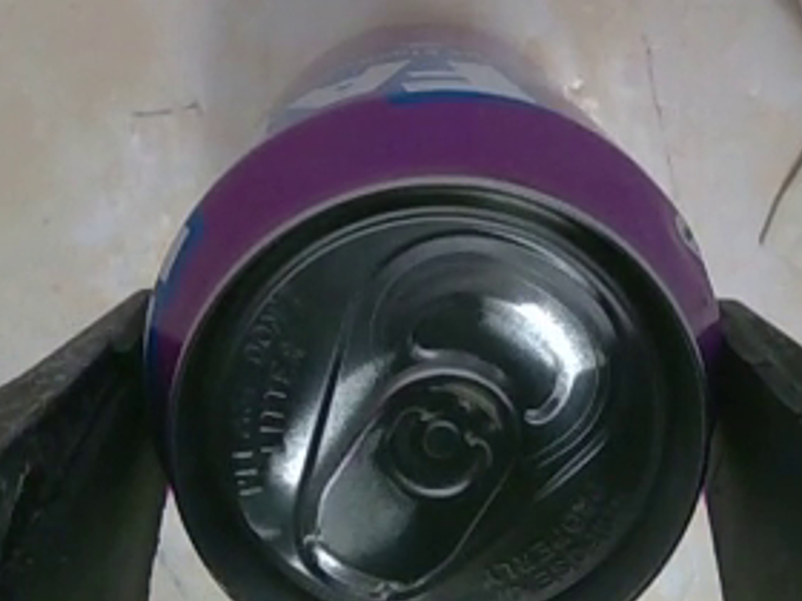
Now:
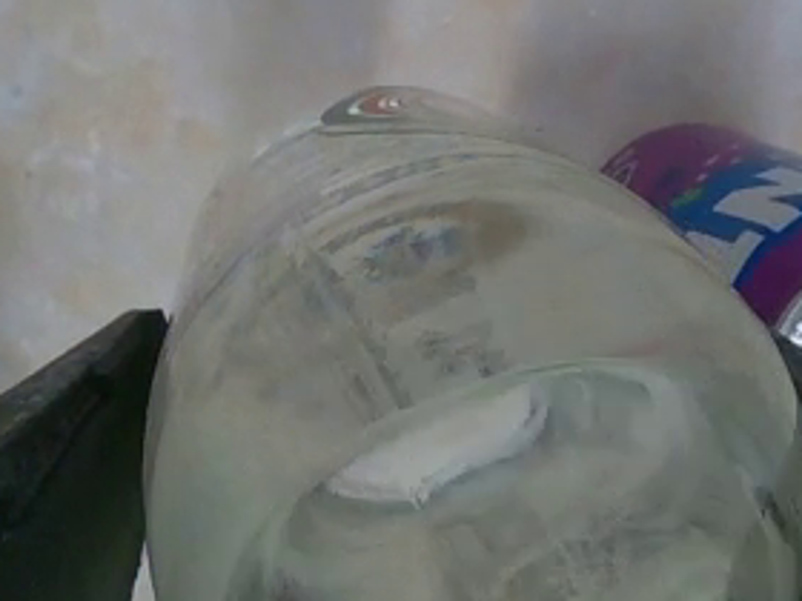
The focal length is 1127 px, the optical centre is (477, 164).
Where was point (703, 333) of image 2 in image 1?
moved
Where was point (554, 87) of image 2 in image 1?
[191, 43]
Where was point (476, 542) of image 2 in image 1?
out of view
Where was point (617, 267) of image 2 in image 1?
moved
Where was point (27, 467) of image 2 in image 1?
on the gripper
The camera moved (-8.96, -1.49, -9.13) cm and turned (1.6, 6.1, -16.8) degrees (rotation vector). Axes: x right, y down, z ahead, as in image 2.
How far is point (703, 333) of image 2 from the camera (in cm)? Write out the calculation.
Same point in image 1: it moved, so can't triangulate
Depth by eye ≈ 9.7 cm
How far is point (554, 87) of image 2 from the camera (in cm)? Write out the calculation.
Same point in image 1: (191, 43)
Lens distortion: small
With the camera's turn undone = (191, 43) rotated by (-1.6, -6.1, 16.8) degrees = (107, -26)
Parallax in x = 107 - 554 = -447 px
Pixels from centre = 107 - 477 = -370 px
Depth = (focal length * move right - pixels from centre * move ahead) / parallax = (1127 * (-8.96) - (-370) * (-9.13)) / (-447) = (-10097.92 - 3378.1) / (-447) = -13476.02 / (-447) = 30.1 cm
